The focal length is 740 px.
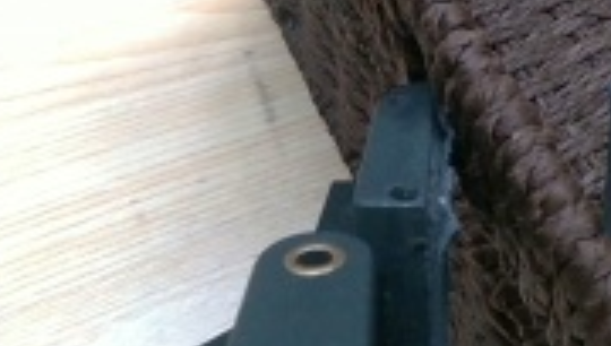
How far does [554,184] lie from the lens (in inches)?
3.01

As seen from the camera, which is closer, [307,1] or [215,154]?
[307,1]

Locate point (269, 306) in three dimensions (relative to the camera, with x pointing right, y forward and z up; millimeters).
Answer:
(-3, 67, -12)

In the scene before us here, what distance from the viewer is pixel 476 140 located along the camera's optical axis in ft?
0.284

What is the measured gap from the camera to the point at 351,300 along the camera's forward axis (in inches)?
2.60

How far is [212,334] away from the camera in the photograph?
0.199 meters

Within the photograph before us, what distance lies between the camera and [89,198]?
0.223 meters

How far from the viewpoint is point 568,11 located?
0.710 ft

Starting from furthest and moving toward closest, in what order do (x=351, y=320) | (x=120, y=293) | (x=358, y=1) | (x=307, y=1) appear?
1. (x=120, y=293)
2. (x=307, y=1)
3. (x=358, y=1)
4. (x=351, y=320)

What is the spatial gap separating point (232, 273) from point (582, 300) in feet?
0.467

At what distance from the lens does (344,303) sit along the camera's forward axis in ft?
0.216

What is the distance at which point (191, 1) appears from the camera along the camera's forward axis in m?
0.255

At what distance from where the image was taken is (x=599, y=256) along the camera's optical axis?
0.072 meters

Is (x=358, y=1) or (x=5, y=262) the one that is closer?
(x=358, y=1)

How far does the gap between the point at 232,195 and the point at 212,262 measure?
0.020m

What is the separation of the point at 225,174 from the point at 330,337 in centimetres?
16.1

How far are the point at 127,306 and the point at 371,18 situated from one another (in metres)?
0.118

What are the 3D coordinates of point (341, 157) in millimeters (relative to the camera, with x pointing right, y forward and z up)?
(11, 219, 5)

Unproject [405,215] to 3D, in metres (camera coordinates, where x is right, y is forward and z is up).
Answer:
(0.010, 0.074, -0.004)

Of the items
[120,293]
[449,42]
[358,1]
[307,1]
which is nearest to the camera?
[449,42]

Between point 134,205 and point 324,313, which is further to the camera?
point 134,205

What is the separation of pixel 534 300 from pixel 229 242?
0.437ft
